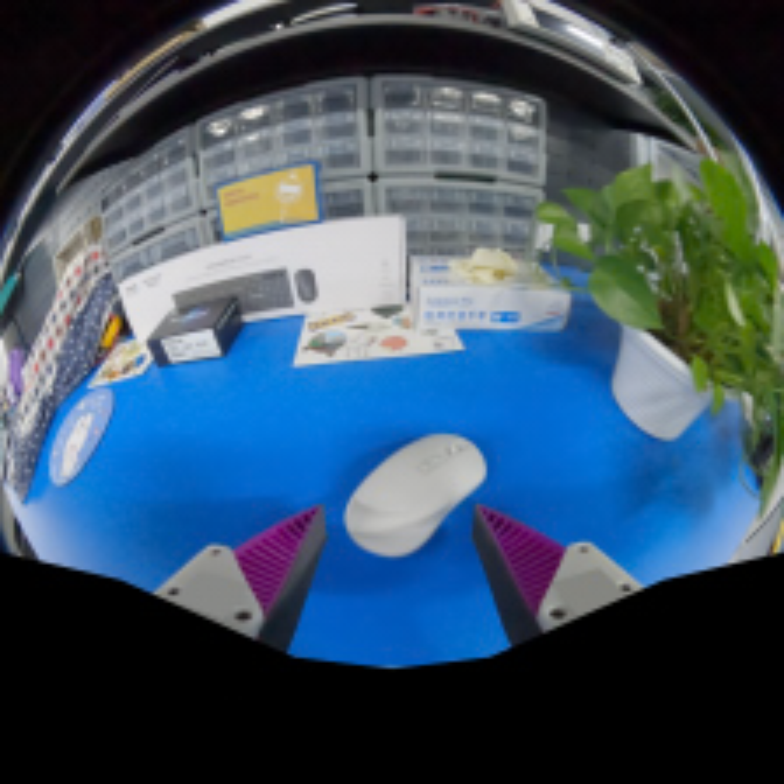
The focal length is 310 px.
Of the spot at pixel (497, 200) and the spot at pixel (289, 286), the spot at pixel (497, 200) is higher.
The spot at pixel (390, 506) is 0.026 meters above the work surface.
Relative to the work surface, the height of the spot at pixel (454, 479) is 0.020 meters.
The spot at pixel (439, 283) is 0.066 meters above the work surface.
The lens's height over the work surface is 0.218 meters.
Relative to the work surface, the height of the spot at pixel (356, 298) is 0.020 meters.
